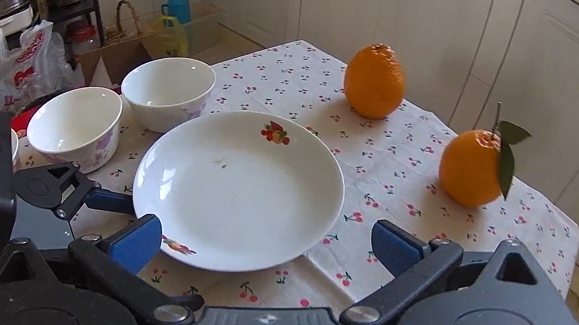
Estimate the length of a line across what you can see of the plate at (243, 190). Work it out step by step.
Actual span ≈ 18.3 cm
Edge pixels: (133, 191), (343, 191)
Span in pixels = 343 − 133 = 210 px
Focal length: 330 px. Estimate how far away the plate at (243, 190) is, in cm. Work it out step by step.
Depth = focal length × actual span / span in pixels = 330 × 18.3 / 210 = 28.8 cm
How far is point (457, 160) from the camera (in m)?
0.294
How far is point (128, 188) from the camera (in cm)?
30.5
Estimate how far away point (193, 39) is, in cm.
172.7
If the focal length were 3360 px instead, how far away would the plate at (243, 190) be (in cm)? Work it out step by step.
Depth = focal length × actual span / span in pixels = 3360 × 18.3 / 210 = 292.8 cm
